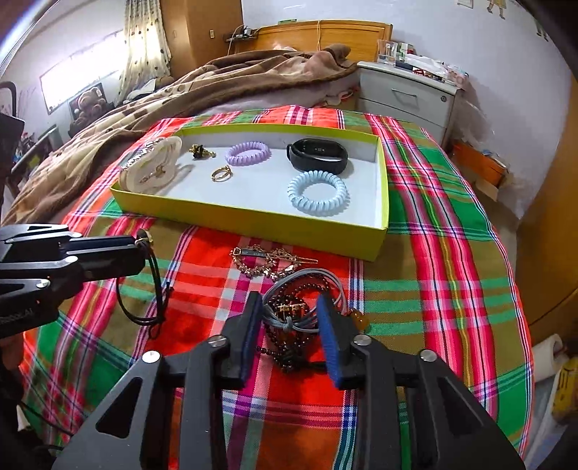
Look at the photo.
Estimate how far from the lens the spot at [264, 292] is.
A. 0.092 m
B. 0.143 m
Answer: B
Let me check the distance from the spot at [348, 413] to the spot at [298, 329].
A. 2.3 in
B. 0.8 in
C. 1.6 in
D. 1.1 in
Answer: A
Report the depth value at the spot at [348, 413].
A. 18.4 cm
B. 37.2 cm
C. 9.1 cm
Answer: C
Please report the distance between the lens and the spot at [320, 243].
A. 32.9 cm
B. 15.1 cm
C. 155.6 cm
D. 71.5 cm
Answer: B
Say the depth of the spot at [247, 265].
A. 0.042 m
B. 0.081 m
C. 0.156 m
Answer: C
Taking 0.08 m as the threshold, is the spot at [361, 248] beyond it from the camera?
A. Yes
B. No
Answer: A
